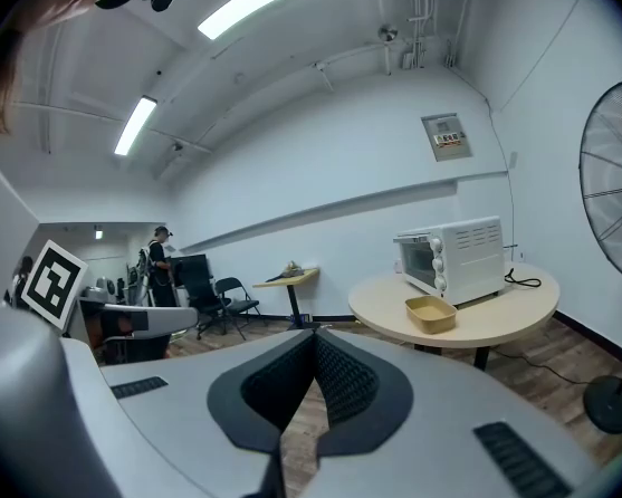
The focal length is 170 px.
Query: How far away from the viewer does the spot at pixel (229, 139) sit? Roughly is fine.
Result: 2.4 meters.
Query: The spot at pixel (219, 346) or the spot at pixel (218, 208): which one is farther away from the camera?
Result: The spot at pixel (218, 208).
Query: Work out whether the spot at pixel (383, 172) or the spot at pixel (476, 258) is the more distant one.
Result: The spot at pixel (383, 172).
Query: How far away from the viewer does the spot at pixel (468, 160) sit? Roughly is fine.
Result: 1.2 meters.
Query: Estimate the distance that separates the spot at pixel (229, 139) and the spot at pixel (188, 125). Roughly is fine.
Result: 0.7 meters.
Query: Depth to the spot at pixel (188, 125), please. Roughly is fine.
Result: 1.9 meters.
